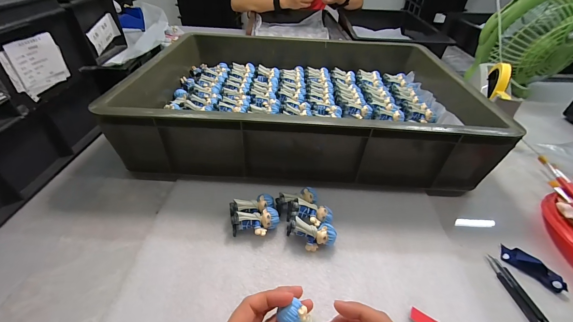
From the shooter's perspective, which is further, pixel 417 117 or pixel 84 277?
pixel 417 117

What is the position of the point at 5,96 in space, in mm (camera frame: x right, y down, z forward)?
(-316, -72, 292)

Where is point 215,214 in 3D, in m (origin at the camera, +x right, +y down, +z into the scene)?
(-0.102, 0.077, 0.372)

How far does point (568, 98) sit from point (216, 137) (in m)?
0.87

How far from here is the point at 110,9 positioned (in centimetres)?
47.3

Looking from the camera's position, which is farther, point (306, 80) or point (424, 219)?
point (306, 80)

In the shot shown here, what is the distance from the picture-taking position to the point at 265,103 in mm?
528

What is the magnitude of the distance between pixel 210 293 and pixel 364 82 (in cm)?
54.5

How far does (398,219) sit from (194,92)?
0.46 m

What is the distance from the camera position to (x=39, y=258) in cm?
32.6

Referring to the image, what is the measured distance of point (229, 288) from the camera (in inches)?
11.69

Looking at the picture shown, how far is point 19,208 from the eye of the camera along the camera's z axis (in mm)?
370

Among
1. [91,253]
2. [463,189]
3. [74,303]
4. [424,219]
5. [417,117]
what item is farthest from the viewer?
[417,117]

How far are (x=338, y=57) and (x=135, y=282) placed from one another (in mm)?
669

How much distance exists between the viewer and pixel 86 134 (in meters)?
0.47

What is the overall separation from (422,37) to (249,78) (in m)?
0.87

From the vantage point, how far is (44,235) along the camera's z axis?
1.148 ft

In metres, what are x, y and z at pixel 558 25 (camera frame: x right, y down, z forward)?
(0.628, -0.313, 0.599)

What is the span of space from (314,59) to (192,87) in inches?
13.15

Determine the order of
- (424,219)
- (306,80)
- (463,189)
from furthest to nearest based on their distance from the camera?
(306,80)
(463,189)
(424,219)

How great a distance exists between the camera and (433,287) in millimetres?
305

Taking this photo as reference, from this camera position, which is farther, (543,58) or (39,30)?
(543,58)

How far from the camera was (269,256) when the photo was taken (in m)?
0.33
